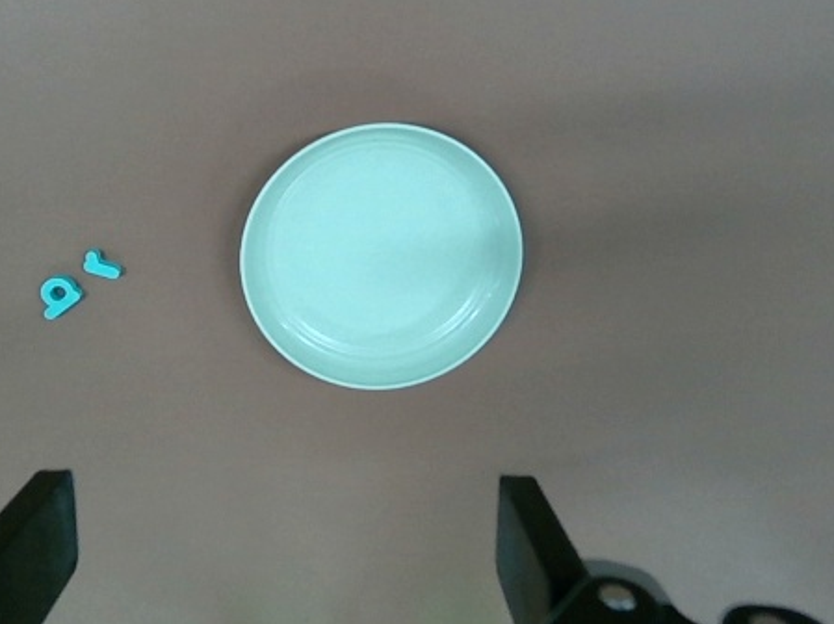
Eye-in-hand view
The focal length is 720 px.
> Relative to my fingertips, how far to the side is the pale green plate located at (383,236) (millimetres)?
About 45 millimetres to the right, I think.
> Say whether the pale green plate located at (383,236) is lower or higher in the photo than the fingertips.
In the photo, the pale green plate located at (383,236) appears higher than the fingertips.
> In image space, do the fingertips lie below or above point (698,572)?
In the camera image, the fingertips are above point (698,572).
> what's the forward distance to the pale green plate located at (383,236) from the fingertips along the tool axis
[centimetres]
The pale green plate located at (383,236) is 36.1 centimetres ahead.
